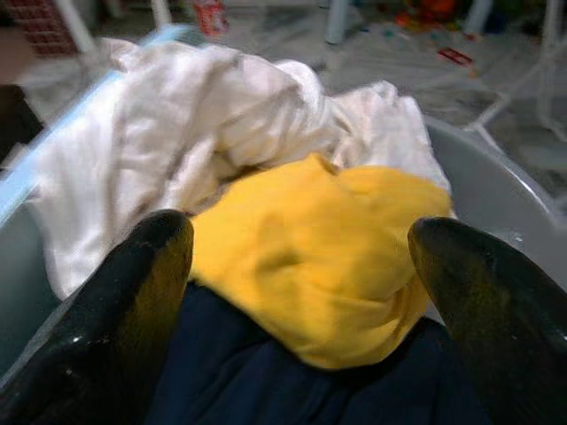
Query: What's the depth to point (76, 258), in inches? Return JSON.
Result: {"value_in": 9.0}
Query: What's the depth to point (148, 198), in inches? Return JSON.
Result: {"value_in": 9.2}
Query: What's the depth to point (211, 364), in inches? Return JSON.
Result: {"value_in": 7.2}
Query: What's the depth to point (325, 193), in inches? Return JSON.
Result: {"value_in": 7.9}
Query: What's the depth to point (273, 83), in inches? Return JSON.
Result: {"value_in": 11.0}
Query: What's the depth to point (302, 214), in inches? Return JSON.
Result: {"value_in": 7.7}
